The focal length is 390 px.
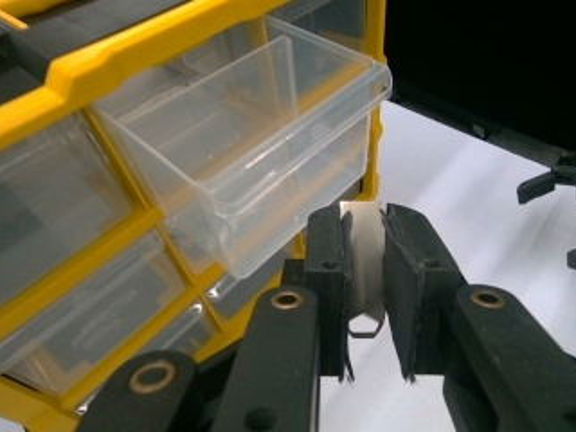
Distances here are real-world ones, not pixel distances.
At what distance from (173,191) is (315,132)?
2.80 inches

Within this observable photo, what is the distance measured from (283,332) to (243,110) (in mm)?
197

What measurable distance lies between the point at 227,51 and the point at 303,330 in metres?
0.251

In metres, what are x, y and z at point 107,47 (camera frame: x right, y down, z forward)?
(-0.085, -0.080, 0.192)

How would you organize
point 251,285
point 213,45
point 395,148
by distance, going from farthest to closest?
point 395,148 > point 251,285 > point 213,45

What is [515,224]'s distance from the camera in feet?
1.530

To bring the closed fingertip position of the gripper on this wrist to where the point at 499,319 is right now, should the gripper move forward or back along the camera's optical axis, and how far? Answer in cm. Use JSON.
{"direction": "back", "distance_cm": 5.1}

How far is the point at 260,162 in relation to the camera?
16.2cm

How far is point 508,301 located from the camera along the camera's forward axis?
2.59 inches

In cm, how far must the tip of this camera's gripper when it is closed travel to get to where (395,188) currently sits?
44.1

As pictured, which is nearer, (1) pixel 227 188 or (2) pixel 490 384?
(2) pixel 490 384

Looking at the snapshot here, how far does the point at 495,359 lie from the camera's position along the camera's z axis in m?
0.053

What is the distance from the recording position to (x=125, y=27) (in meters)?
0.204

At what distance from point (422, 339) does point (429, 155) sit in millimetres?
534

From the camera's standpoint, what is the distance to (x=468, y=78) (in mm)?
1275

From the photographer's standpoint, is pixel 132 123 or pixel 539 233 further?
pixel 539 233

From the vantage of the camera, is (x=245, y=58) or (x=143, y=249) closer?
(x=245, y=58)

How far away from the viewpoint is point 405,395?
0.361 metres

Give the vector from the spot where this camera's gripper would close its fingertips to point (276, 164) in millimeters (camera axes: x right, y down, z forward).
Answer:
(-24, -29, 56)

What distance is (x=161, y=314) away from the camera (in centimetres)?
31.6

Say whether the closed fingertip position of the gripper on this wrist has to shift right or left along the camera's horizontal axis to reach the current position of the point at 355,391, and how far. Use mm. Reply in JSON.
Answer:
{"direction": "right", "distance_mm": 45}

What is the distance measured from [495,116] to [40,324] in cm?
143.5

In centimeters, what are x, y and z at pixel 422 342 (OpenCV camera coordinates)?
(2.7, 2.5, 7.6)

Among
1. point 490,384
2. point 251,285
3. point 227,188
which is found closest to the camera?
point 490,384

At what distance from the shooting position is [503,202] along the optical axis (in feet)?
1.610

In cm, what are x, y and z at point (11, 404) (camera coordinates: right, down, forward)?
(-16.4, 11.2, 24.7)

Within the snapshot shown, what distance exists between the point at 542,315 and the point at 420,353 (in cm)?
40.2
